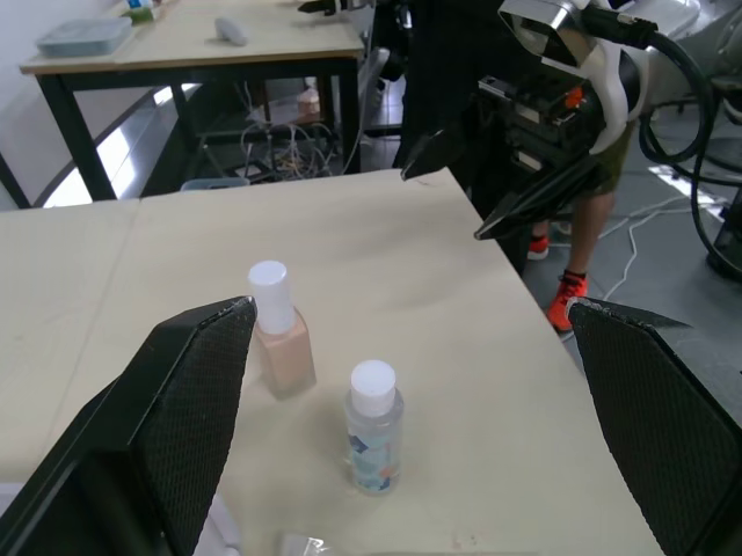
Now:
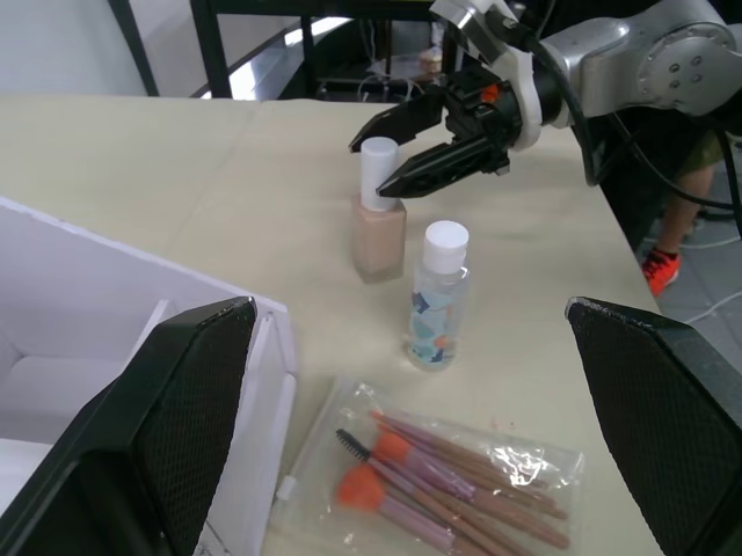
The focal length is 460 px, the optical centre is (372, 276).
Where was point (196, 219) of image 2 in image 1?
[89, 362]
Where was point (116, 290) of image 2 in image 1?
out of view
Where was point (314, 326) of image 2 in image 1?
[248, 471]
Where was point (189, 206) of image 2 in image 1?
[78, 346]
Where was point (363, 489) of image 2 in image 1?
out of view
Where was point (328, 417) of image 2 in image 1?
out of view
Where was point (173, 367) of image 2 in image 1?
on the gripper
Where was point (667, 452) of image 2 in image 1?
on the gripper
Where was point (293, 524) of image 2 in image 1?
out of view
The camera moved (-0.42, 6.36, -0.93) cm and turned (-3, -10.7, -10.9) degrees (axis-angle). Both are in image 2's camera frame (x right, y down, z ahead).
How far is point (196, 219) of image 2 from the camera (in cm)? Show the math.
Same point in image 1: (89, 362)
Lens distortion: small
Corrected for the turn = (89, 362) rotated by (3, 10.7, 10.9) degrees = (189, 289)
Parallax in y = 289 - 219 = 70 px
Pixels from centre = 289 - 276 = 13 px
Depth = (focal length * move down - pixels from centre * move ahead) / parallax = (460 * 6.36 - 13 * (-0.93)) / 70 = (2925.6 - (-12.09)) / 70 = 2937.69 / 70 = 42.0 cm
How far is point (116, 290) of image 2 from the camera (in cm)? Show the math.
Same point in image 1: out of view, so can't triangulate
Estimated depth: about 22.6 cm
